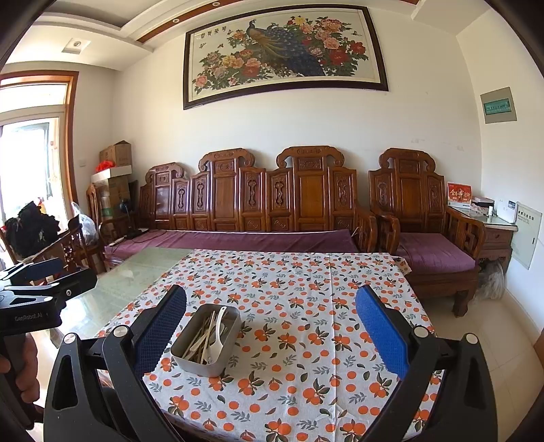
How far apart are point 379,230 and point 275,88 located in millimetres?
1319

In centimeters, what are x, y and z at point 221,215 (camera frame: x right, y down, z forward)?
(-41.4, -11.8, 172.4)

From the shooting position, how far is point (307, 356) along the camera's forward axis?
41.8cm

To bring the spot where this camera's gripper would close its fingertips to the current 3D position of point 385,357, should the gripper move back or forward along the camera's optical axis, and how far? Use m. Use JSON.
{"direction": "back", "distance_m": 0.057}

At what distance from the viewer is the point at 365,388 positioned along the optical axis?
0.997 ft

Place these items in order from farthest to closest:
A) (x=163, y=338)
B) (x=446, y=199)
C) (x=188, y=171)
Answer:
(x=188, y=171)
(x=446, y=199)
(x=163, y=338)

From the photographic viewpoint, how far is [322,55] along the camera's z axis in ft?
4.025

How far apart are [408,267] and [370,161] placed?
0.916 meters

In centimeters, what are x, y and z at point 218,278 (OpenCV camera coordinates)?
(-20.6, 19.2, 78.7)

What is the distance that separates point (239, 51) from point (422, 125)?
5.528 feet

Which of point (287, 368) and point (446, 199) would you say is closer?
point (287, 368)

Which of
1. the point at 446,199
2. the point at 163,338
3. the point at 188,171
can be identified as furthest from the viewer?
the point at 188,171

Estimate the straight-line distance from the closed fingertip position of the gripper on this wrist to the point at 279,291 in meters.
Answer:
0.586

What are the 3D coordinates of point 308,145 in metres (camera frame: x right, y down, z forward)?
(0.295, -0.657, 1.521)

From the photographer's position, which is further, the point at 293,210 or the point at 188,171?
the point at 188,171

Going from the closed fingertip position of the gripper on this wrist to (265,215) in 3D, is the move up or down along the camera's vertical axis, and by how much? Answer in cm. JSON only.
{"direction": "up", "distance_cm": 14.6}

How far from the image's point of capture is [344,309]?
563 millimetres

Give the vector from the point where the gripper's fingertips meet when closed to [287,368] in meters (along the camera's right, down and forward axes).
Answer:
(0.036, 0.272, 0.263)

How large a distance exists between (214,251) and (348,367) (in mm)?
839

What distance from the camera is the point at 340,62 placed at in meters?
1.214

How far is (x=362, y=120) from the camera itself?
4.457 ft

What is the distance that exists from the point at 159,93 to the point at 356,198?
2179mm

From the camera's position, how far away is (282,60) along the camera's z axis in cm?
131.2

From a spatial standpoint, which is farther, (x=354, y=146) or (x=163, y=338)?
(x=354, y=146)

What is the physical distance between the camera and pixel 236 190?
5.487ft

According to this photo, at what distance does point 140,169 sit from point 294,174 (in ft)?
5.552

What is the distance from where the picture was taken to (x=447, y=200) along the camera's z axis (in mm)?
1257
